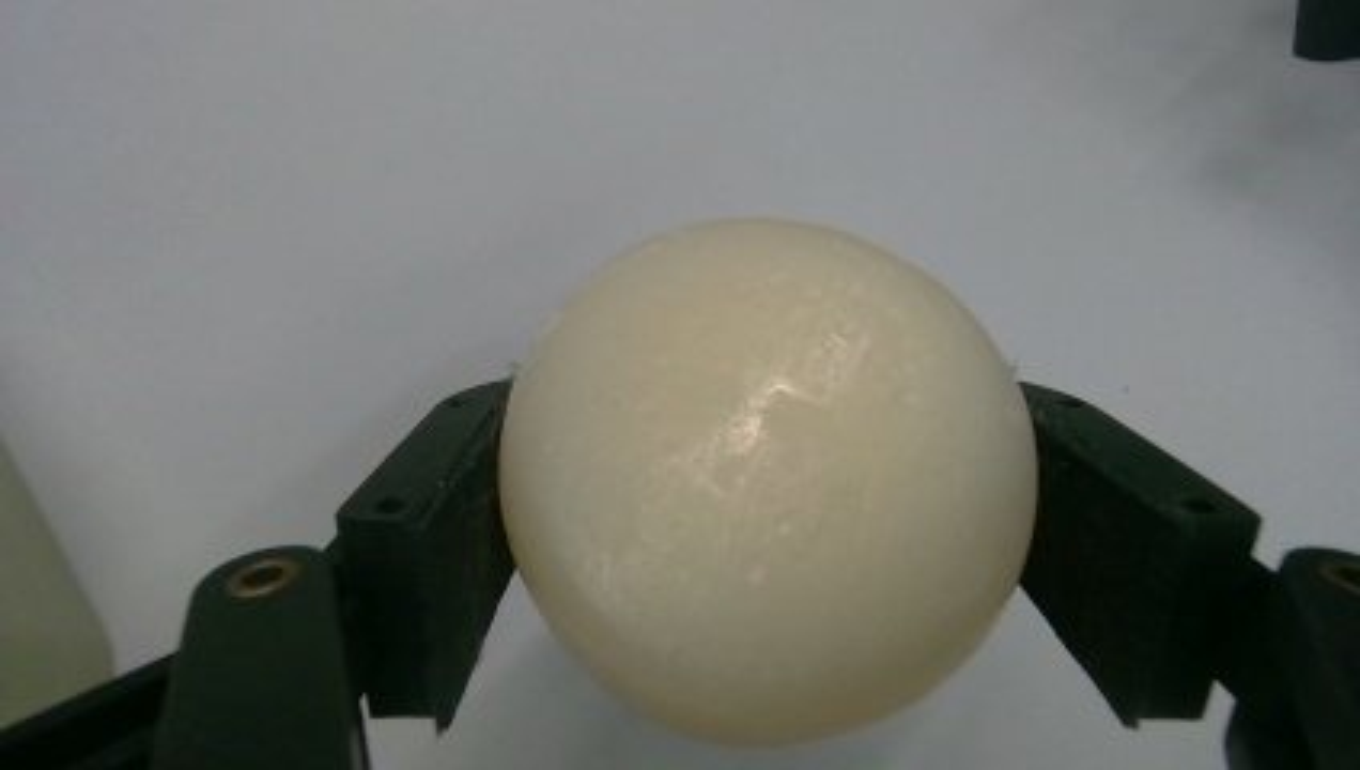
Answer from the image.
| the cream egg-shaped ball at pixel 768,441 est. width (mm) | 59 |
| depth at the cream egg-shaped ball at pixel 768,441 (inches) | 2.8 |
